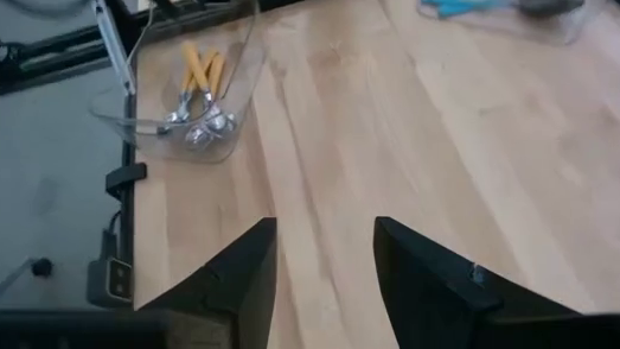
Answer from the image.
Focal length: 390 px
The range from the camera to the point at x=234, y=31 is 64.6 cm.
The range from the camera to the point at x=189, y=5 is 65.6 cm.
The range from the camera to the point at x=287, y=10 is 65.4 cm.
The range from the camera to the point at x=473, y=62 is 54.4 cm.
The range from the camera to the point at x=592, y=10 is 54.9 cm.
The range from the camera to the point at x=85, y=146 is 166.6 cm.
